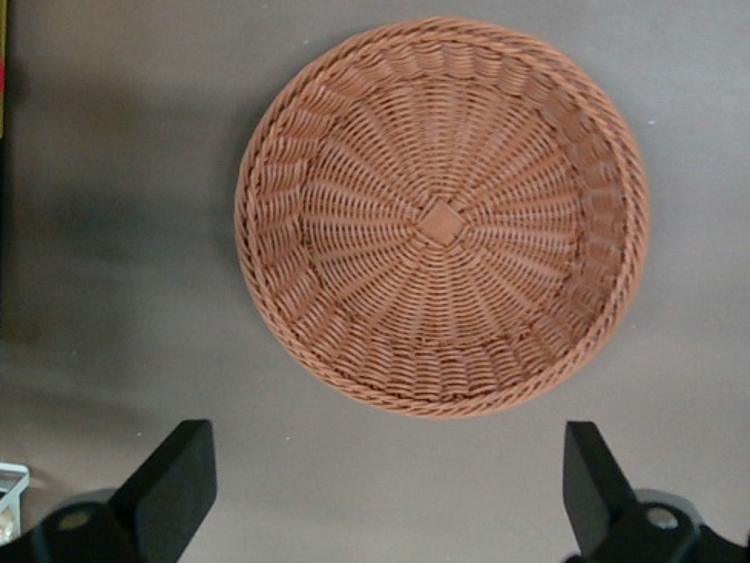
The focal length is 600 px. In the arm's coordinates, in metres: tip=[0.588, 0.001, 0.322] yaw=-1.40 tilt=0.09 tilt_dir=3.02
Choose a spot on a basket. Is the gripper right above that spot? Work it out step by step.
Basket: at (442, 217)
Spot straight below the gripper: (429, 209)
Gap right in the image ≈ 0.009 m
Gap up in the image ≈ -0.006 m
Image right, in the arm's axes = (cos(yaw), sin(yaw)) = (cos(-1.40), sin(-1.40)) = (0.170, -0.985)
Image up, in the arm's axes = (-sin(yaw), cos(yaw)) = (0.985, 0.170)
Move = gap right × image right + gap up × image up = 0.009 × (0.170, -0.985) + (-0.006) × (0.985, 0.170) = (-0.004, -0.010) m
Goal = tip + move = (0.588, 0.001) + (-0.004, -0.010) = (0.584, -0.009) m
Distance to move = √((-0.004)² + (-0.010)²) = 0.011 m
Lined up (within 0.02 m)? 0.011 < 0.02, so yes
